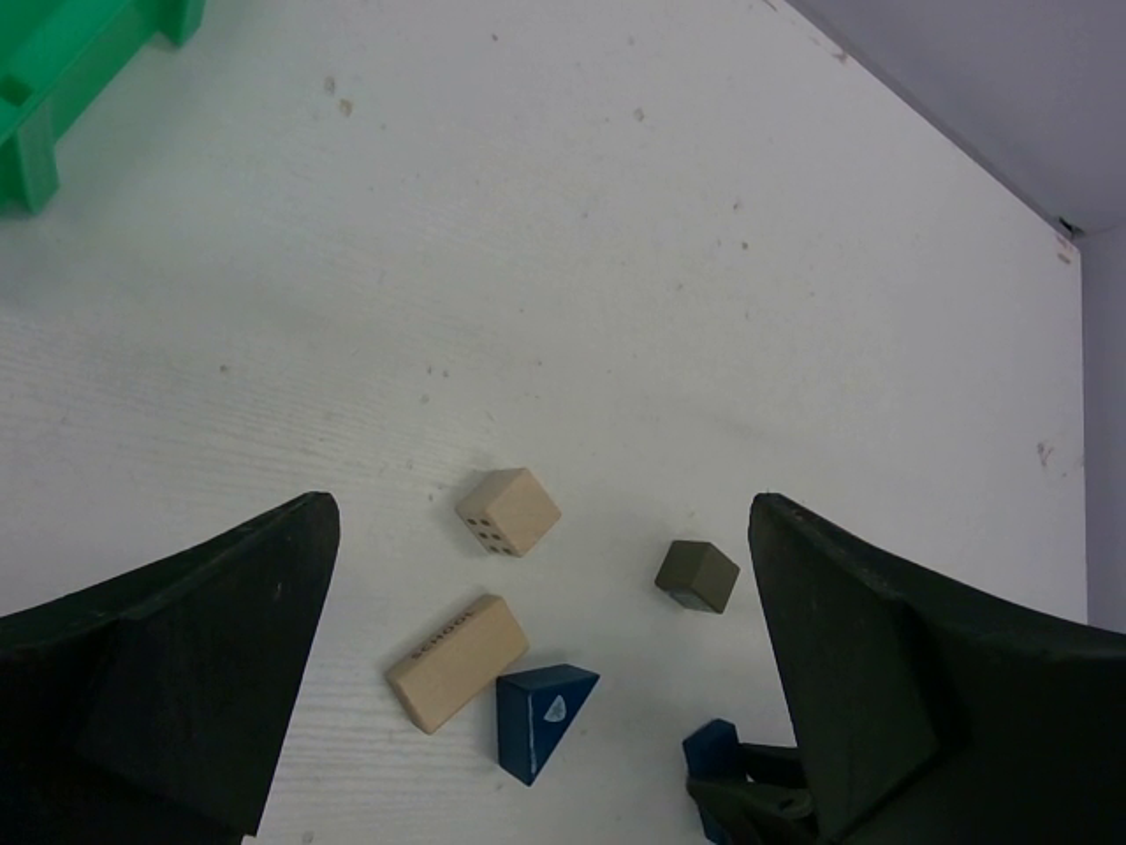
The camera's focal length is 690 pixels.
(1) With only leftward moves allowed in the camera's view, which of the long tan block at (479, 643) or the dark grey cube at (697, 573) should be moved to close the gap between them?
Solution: the dark grey cube
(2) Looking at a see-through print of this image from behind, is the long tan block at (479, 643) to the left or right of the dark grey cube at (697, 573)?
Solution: right
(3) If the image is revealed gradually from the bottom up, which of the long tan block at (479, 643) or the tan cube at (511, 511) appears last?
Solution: the tan cube
